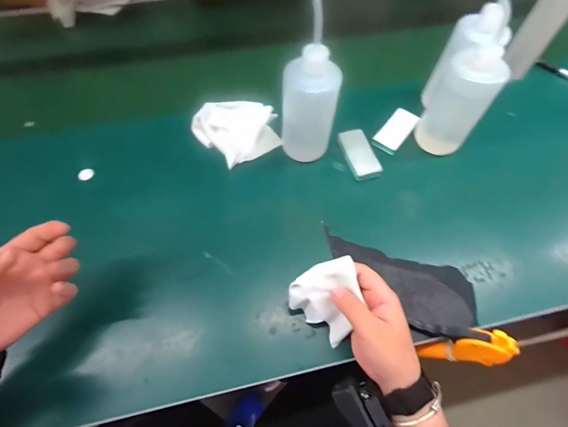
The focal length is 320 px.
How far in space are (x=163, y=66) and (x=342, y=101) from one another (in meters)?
0.529

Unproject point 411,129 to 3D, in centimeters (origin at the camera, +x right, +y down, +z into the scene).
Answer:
(21.5, -14.2, 53.1)

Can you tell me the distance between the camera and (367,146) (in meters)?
0.511

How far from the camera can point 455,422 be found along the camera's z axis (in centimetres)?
107.1

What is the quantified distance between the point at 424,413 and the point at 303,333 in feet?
0.485

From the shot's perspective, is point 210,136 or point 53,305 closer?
point 53,305

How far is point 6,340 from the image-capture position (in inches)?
11.98

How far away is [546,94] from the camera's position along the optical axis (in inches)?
23.63

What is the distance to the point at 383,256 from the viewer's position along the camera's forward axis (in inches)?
17.22

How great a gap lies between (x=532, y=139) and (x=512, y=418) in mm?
952

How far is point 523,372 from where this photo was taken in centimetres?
103.0

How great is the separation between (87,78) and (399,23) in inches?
35.09

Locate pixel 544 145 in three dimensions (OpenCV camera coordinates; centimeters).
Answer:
(45.1, -11.8, 54.6)

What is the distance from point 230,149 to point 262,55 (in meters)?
0.311

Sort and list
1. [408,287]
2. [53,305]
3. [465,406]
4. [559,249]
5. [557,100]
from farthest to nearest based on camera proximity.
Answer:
[465,406]
[557,100]
[559,249]
[408,287]
[53,305]

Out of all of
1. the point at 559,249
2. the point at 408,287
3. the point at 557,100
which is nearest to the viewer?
the point at 408,287

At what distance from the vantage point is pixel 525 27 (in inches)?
21.13

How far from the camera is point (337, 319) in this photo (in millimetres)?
380

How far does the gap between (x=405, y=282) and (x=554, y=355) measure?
0.980 m

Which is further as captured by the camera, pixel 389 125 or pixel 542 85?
pixel 542 85

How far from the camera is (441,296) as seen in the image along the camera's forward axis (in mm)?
409

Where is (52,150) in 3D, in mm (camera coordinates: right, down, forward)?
(-461, -124, 627)

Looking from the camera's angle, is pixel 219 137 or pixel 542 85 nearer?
pixel 219 137
